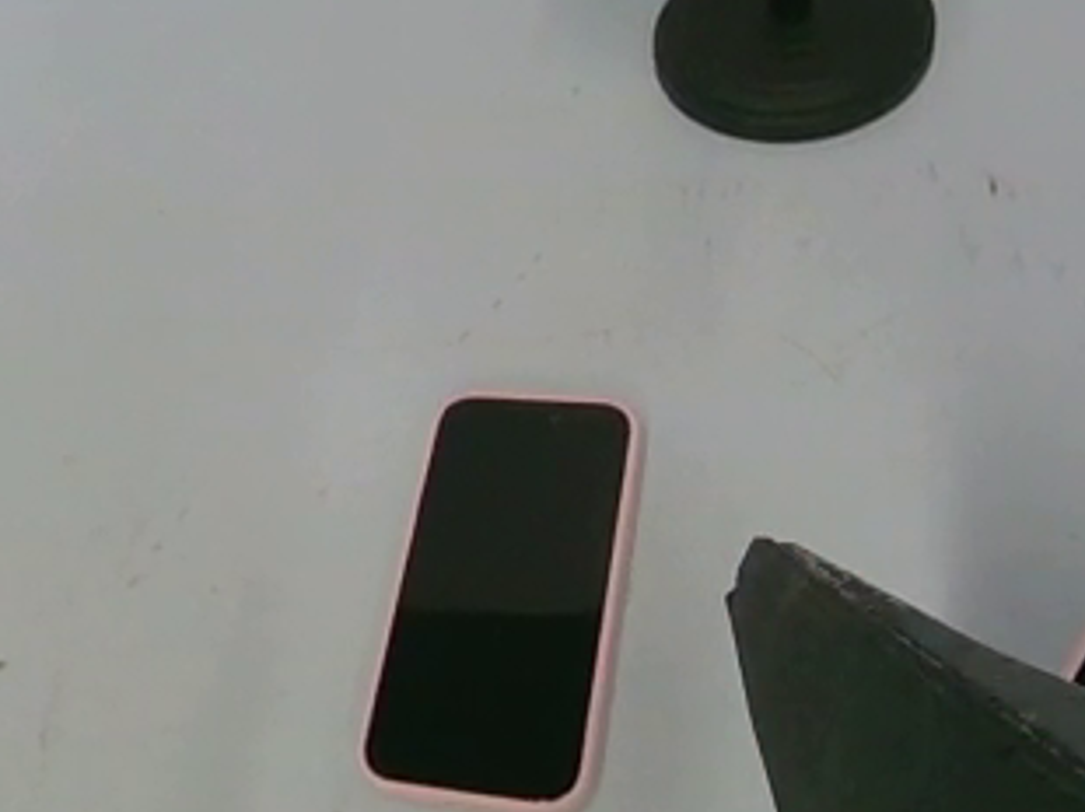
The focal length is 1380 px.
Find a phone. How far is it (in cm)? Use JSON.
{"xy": [491, 691], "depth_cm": 43.7}
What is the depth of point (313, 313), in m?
0.56
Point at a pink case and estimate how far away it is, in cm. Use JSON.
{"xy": [631, 470], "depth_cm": 47.2}
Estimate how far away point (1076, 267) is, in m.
0.48
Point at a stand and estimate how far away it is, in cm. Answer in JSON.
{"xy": [796, 36], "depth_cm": 55.4}
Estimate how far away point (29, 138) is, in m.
0.66
